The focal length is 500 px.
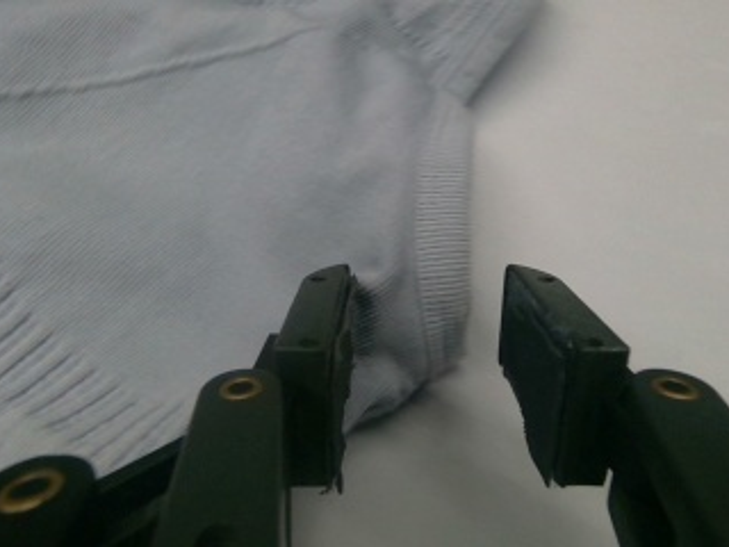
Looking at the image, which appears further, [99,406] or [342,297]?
[99,406]

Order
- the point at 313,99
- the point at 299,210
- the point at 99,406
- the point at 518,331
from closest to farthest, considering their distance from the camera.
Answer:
the point at 518,331 < the point at 99,406 < the point at 299,210 < the point at 313,99

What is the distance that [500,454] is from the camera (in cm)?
11.7

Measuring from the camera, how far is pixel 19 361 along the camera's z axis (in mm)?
124

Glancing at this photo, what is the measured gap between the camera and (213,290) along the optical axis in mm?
139

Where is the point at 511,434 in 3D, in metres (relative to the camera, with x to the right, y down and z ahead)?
(0.036, 0.039, 0.120)

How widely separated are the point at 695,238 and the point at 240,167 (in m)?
0.148

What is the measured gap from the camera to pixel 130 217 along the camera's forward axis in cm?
15.7

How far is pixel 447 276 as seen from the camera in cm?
12.1

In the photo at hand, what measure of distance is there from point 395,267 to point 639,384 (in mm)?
67

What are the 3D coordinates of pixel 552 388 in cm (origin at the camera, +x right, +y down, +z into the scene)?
(2.9, 1.8, 7.4)

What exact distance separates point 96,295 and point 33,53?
4.40 inches

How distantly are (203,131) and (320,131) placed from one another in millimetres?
42

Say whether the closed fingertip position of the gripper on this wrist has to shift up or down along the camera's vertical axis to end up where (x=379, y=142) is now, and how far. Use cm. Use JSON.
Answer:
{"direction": "up", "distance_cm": 5.1}

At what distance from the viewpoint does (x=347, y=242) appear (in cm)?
13.9

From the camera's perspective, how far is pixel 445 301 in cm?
11.8

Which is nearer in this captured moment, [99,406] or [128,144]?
[99,406]

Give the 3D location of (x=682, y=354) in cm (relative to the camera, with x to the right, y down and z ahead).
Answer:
(8.7, 2.2, 13.1)

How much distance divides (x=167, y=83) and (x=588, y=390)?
0.179 metres

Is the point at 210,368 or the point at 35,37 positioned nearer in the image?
the point at 210,368

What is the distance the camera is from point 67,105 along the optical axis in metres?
0.180

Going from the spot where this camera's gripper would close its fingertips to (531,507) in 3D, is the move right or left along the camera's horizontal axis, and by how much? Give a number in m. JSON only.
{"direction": "right", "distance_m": 0.025}

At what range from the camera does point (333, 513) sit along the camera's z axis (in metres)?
0.110

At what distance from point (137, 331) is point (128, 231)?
1.44 inches

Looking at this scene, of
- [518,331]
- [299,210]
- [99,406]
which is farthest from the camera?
[299,210]

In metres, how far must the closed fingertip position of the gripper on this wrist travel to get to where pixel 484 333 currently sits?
0.019

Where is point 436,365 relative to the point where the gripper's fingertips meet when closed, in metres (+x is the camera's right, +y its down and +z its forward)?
(0.003, 0.013, 0.002)
